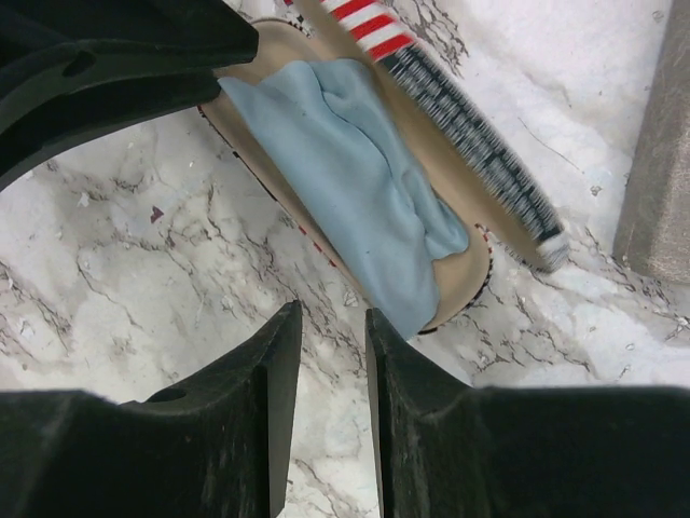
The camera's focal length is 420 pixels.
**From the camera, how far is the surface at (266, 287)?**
8.9 inches

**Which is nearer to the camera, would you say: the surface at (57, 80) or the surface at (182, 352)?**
The surface at (57, 80)

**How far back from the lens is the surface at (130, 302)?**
9.6 inches

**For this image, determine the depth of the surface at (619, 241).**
7.2 inches

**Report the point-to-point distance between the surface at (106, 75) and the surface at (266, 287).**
5.1 inches

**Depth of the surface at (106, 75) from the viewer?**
4.5 inches

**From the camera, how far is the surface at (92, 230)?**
9.4 inches

